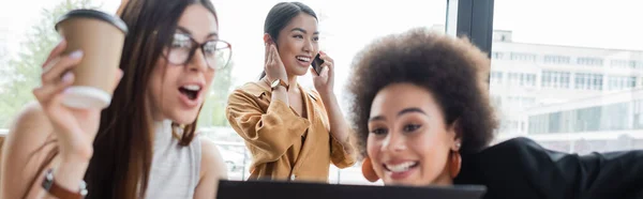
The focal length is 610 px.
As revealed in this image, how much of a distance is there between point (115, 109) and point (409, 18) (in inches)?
57.7

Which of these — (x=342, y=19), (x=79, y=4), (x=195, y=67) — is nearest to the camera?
(x=195, y=67)

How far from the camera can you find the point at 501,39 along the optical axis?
6.63ft

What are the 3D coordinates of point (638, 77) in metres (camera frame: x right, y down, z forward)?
(1.10, -0.08, 2.11)

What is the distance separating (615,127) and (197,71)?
1739mm

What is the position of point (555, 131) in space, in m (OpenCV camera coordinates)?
(0.81, 0.11, 2.09)

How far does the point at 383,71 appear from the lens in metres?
0.96

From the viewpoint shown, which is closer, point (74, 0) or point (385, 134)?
point (385, 134)

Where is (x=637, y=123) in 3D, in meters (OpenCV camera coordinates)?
(1.08, 0.08, 2.08)

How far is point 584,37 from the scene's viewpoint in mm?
2094

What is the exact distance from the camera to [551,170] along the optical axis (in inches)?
37.1

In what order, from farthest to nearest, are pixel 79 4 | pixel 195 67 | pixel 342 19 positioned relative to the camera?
pixel 342 19 > pixel 79 4 > pixel 195 67

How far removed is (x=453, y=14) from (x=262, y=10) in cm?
71

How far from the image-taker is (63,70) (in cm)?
65

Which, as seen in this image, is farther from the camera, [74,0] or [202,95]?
[74,0]

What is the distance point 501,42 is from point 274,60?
0.84 metres

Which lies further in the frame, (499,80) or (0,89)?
(0,89)

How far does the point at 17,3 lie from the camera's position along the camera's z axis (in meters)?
2.53

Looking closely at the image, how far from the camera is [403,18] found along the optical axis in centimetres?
217

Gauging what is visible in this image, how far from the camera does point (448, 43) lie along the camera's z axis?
0.97m

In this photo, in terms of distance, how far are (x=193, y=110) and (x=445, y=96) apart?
38cm

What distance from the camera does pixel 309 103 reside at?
169 cm

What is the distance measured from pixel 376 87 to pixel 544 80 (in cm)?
144
